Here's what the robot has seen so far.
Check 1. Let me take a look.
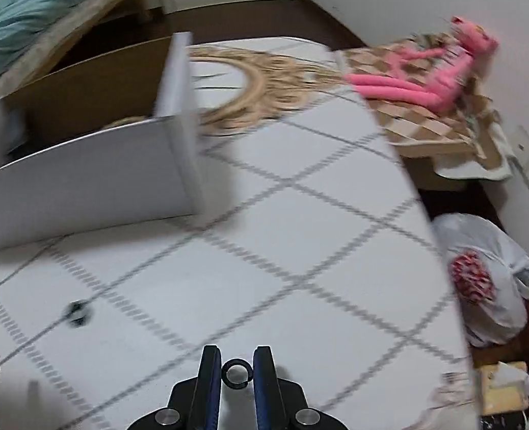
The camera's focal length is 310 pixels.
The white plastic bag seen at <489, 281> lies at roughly 0.431 m from the camera.
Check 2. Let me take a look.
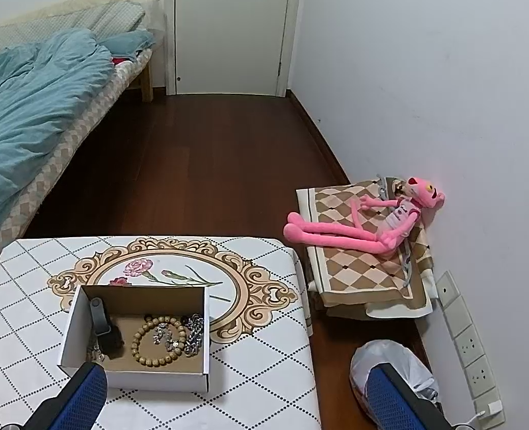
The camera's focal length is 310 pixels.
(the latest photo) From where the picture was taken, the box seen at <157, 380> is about 0.304 m away.
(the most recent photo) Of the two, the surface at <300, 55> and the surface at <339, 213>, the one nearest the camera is the surface at <339, 213>.
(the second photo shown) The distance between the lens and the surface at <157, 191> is 1.354 m.
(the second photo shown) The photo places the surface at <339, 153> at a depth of 1.579 m.
